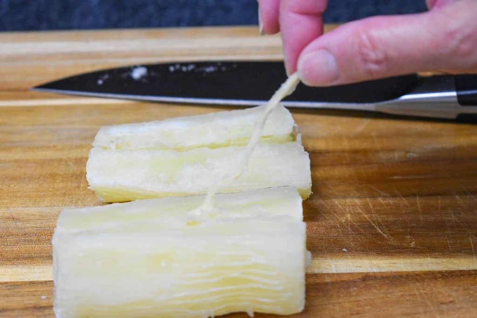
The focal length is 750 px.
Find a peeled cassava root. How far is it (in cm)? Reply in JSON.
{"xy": [197, 157], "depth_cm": 29.7}
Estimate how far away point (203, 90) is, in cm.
35.8
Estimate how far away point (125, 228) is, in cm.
25.8
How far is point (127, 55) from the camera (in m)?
0.397
